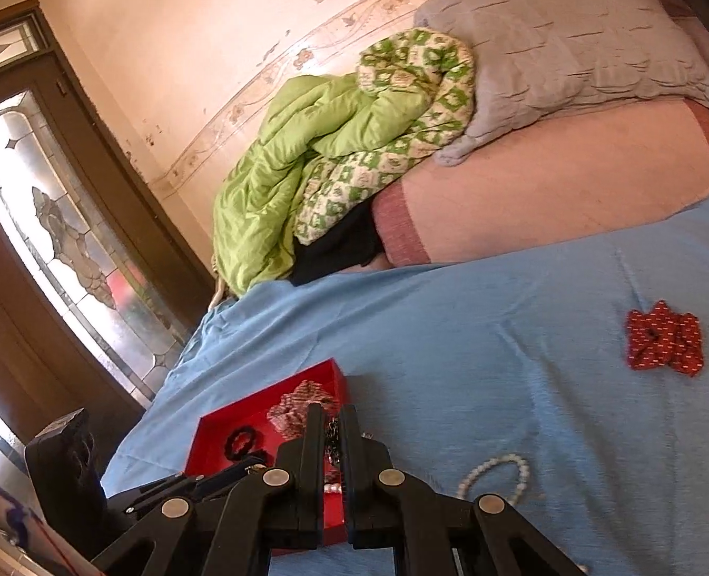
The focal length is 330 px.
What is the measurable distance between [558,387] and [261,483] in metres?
0.285

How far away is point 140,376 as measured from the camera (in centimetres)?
94.3

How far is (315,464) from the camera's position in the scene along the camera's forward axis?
0.268ft

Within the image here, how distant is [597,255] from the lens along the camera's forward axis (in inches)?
14.55

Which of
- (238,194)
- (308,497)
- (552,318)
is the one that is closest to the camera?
(308,497)

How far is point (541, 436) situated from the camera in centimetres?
22.1

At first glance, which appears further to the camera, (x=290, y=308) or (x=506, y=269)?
(x=290, y=308)

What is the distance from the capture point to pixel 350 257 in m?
0.725

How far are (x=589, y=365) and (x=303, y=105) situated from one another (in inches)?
27.93

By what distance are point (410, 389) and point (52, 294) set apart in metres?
1.128

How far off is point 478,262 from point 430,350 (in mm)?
211

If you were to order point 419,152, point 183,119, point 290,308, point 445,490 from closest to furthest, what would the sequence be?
point 445,490
point 419,152
point 290,308
point 183,119

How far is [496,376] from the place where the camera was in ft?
0.994

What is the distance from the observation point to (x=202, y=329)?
844mm

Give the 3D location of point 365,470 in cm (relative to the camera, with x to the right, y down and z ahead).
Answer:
(0.4, 4.9, 7.8)

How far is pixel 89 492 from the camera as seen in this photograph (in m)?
0.108

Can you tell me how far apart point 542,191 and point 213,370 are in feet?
2.270

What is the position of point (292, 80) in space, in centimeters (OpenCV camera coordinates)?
(-14.4, -54.8, 70.5)

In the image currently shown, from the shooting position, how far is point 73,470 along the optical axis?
3.92 inches

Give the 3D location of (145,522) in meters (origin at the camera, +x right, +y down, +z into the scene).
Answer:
(-0.047, 0.052, 0.047)

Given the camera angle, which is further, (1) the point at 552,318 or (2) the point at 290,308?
(2) the point at 290,308

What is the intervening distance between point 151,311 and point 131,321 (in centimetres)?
9.0

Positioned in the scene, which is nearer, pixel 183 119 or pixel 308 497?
pixel 308 497
